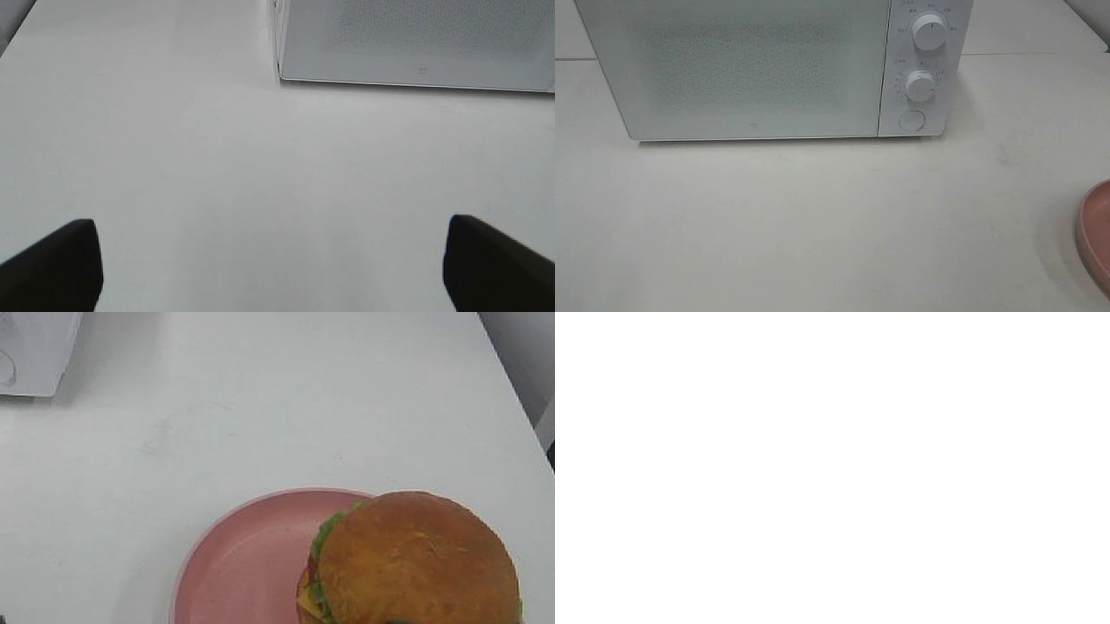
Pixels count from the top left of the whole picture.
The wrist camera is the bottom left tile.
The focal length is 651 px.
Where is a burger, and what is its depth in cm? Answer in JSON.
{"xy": [419, 572], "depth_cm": 31.4}
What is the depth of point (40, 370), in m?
0.505
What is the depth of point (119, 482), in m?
0.485
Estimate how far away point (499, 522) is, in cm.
46.8
